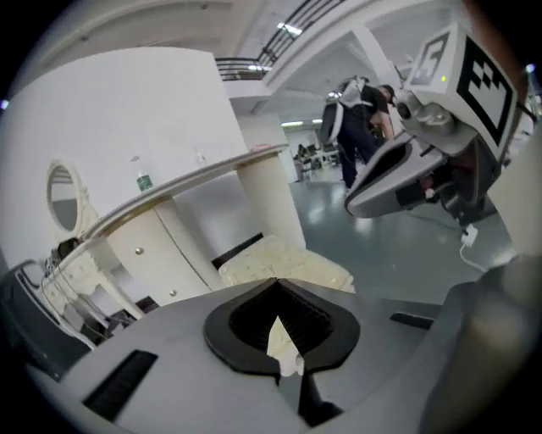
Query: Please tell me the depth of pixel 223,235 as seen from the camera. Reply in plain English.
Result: Pixel 223,235 sits 107.1 cm from the camera.
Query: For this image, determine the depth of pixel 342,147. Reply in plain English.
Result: The z-distance from the camera to pixel 342,147 is 115.5 cm.
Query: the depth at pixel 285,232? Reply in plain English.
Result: The z-distance from the camera to pixel 285,232 is 78.5 cm.
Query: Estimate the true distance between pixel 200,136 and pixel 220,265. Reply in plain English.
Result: The distance from pixel 200,136 to pixel 220,265 is 111.0 cm.
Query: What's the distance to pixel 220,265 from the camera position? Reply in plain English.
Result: The image puts pixel 220,265 at a depth of 109.5 cm.
